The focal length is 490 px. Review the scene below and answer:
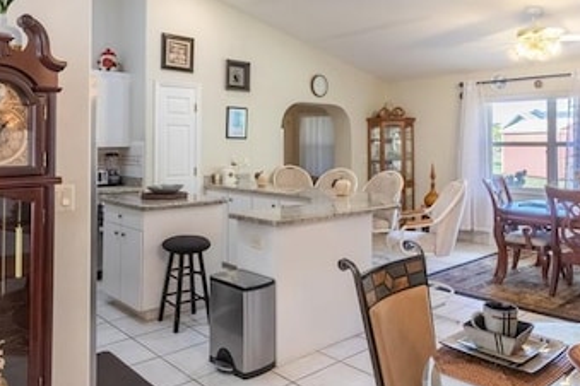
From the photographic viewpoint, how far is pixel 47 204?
6.13 feet

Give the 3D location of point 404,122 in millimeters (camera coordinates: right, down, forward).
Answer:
(1707, -1087, 7294)

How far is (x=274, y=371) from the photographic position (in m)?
3.09

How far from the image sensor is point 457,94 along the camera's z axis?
6.98 metres

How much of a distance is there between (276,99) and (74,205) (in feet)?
14.2

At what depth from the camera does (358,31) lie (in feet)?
19.1

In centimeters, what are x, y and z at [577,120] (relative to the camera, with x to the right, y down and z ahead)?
(344, -90, 593)

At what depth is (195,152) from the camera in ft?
17.9

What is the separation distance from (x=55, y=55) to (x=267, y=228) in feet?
5.23

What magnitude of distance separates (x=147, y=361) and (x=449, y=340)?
7.17ft

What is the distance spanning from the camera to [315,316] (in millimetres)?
3378

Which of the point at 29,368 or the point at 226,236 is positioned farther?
the point at 226,236

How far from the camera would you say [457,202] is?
5.00 metres

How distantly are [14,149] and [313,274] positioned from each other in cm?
207

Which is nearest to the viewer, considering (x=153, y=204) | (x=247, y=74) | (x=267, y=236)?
(x=267, y=236)

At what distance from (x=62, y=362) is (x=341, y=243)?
191 cm

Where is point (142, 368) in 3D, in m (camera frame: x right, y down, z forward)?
(-0.90, 1.05, 3.10)

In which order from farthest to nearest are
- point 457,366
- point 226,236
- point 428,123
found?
1. point 428,123
2. point 226,236
3. point 457,366

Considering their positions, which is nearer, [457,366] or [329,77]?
[457,366]

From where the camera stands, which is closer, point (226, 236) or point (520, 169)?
point (226, 236)

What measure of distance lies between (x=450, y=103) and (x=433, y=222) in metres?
2.75

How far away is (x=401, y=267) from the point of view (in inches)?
71.1

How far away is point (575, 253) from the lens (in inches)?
178
